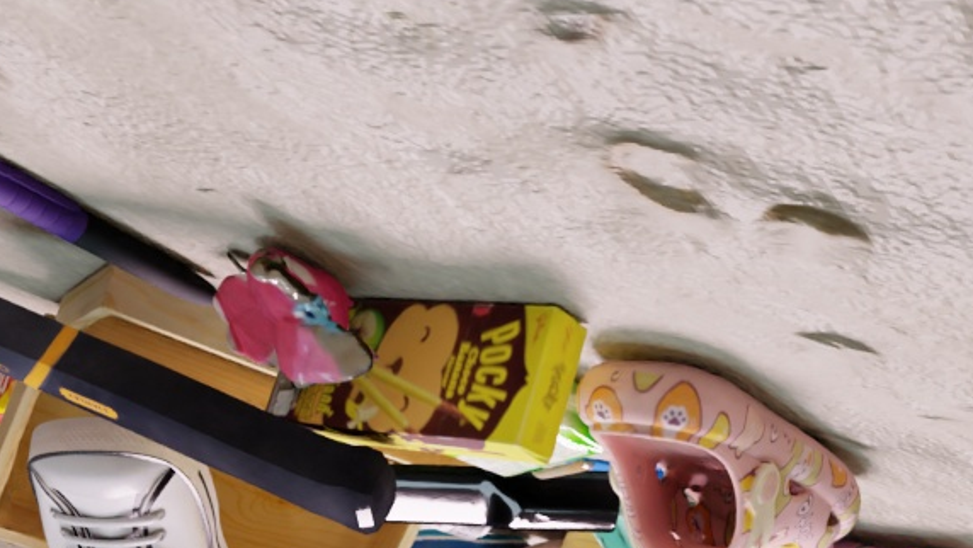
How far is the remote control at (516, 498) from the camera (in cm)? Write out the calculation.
Edges: (392, 497), (620, 504)
True size parallel to the image plane ≈ 12.1 cm
Apparent size = sqrt((620 - 392)^2 + (504 - 497)^2) = 228 px
Focal length ≈ 1560 px
Depth = focal length * true size / apparent size = 1560 * 12.1 / 228 = 82.8 cm
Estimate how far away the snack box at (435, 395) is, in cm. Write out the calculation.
Edges: (295, 390), (560, 433)
True size parallel to the image plane ≈ 11.4 cm
Apparent size = sqrt((560 - 295)^2 + (433 - 390)^2) = 268 px
Depth = focal length * true size / apparent size = 1560 * 11.4 / 268 = 66.4 cm
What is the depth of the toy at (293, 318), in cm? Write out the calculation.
Edges: (222, 279), (372, 368)
True size parallel to the image plane ≈ 7.3 cm
Apparent size = sqrt((372 - 222)^2 + (368 - 279)^2) = 174 px
Depth = focal length * true size / apparent size = 1560 * 7.3 / 174 = 65.4 cm
